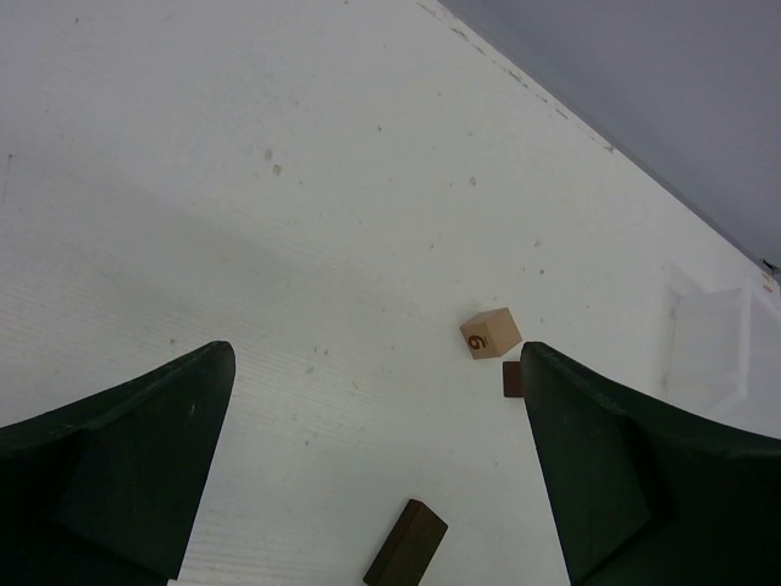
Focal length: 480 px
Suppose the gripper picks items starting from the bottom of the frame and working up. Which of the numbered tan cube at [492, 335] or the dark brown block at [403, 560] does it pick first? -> the dark brown block
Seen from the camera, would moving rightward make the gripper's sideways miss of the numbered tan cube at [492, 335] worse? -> no
